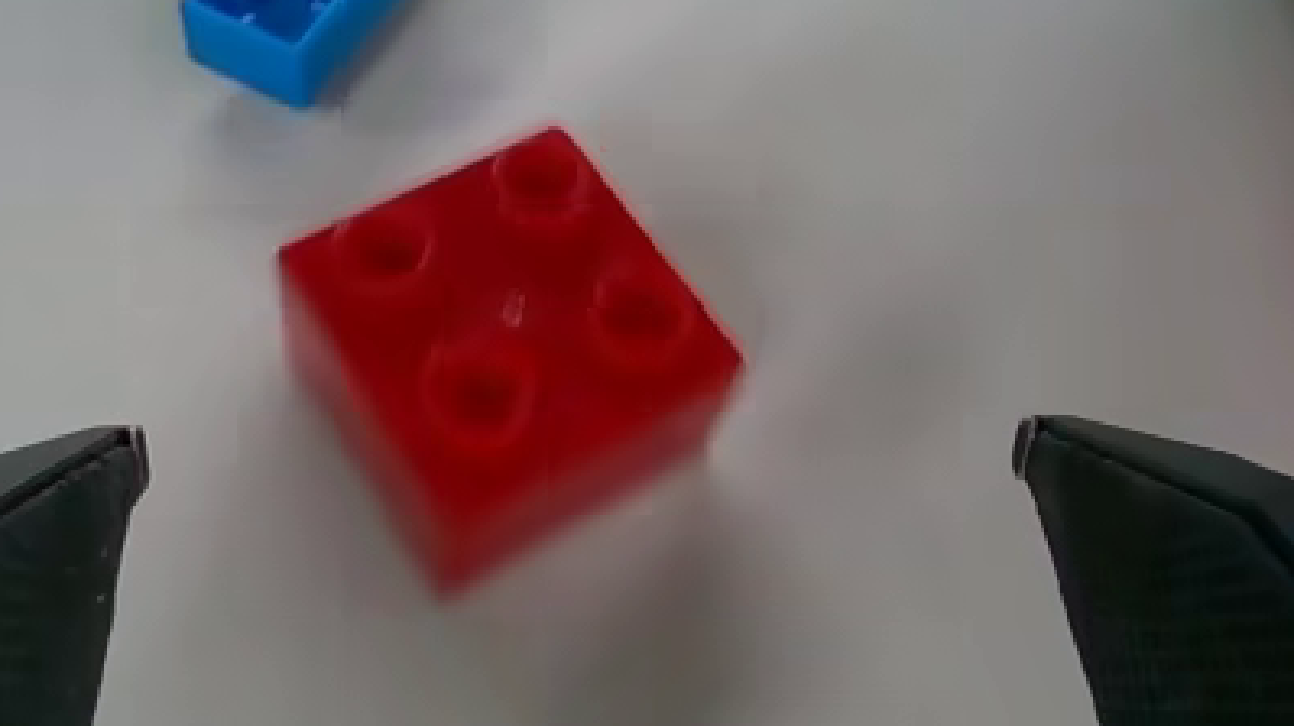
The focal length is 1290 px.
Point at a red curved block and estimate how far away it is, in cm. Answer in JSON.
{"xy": [501, 341], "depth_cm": 11.7}
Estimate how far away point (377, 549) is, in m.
0.130
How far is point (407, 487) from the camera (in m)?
0.117
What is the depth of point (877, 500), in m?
0.136
